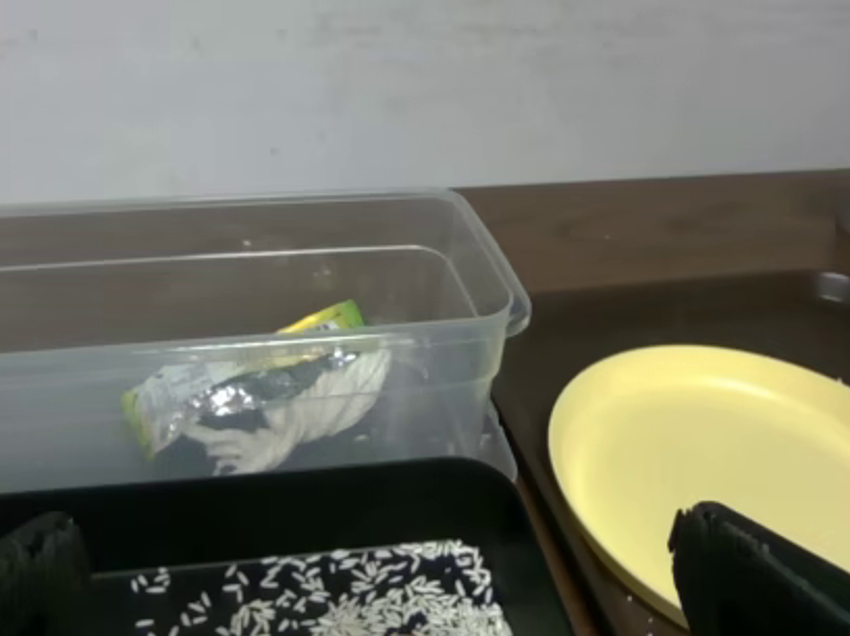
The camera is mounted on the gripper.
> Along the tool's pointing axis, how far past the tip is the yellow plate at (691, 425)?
About 21 cm.
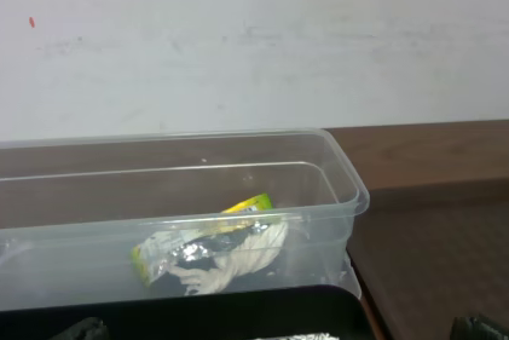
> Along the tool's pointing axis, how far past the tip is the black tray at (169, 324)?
About 13 cm.
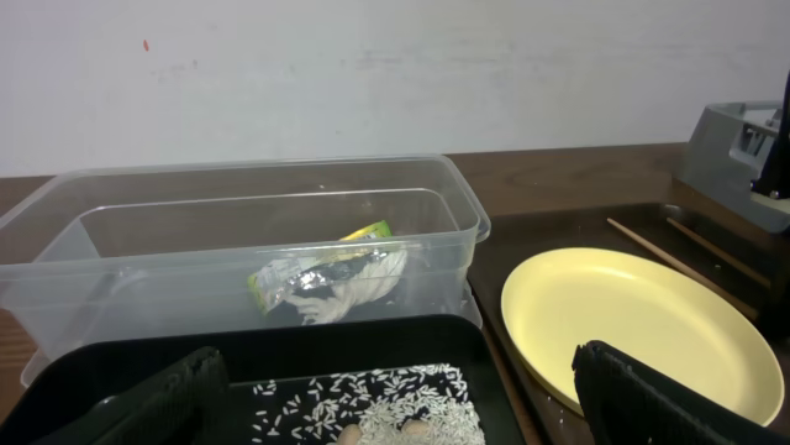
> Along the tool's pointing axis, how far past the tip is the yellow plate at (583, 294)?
About 21 cm.
